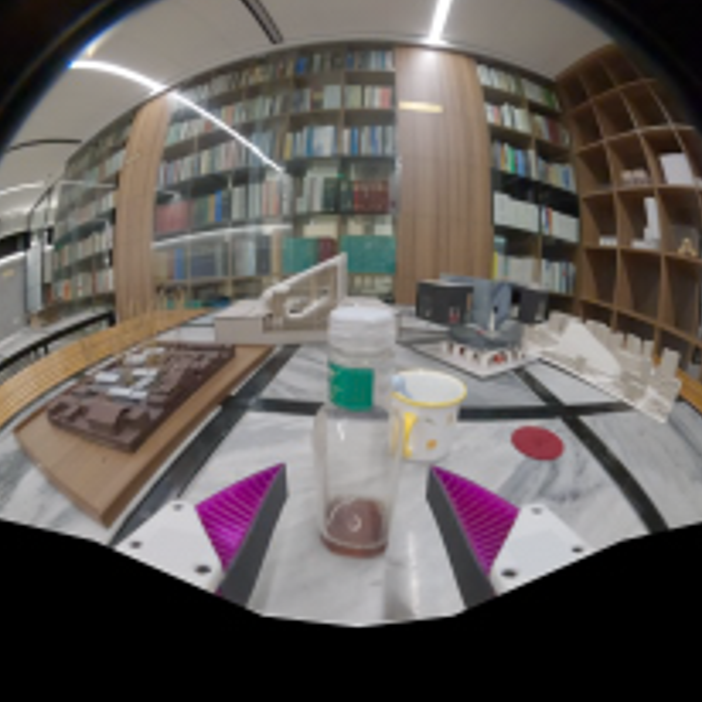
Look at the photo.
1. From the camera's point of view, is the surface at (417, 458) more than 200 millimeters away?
Yep
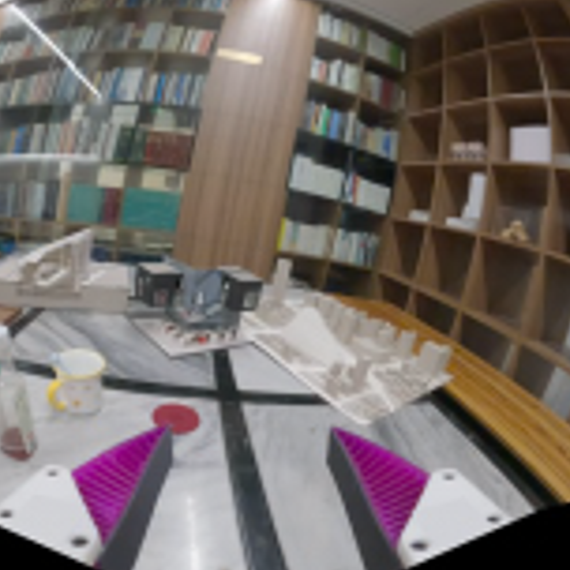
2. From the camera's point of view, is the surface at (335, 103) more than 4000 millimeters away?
Nope
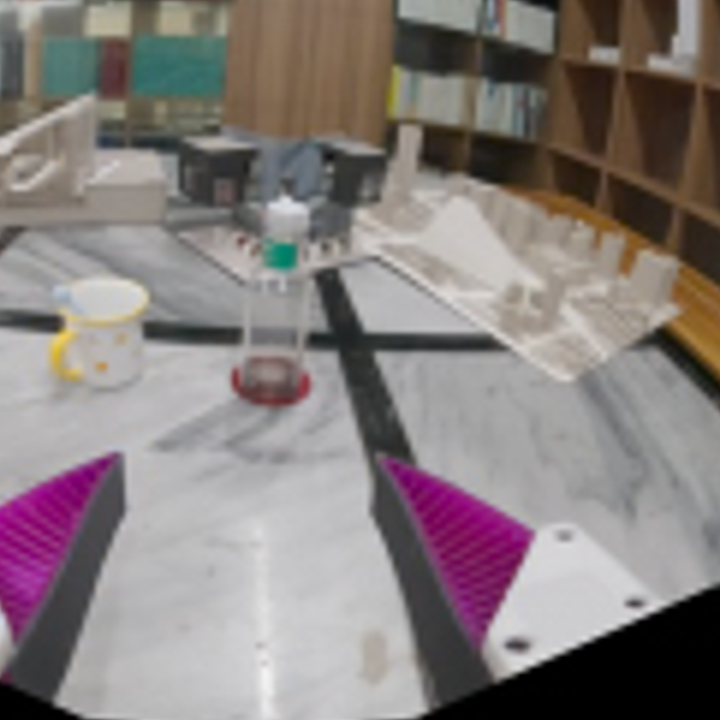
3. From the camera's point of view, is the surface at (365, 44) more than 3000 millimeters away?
Nope
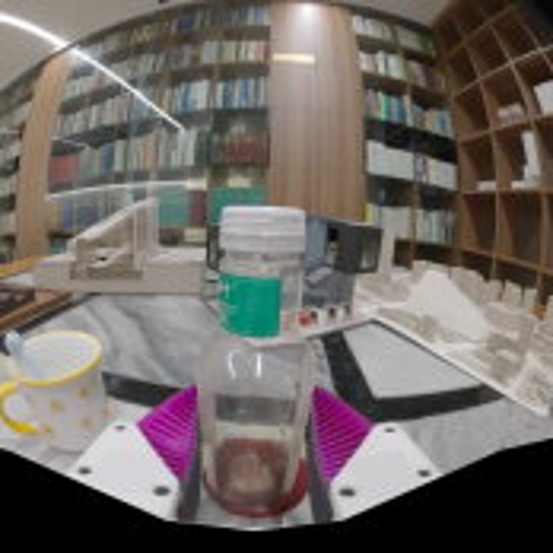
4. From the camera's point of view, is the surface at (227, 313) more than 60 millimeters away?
Yep
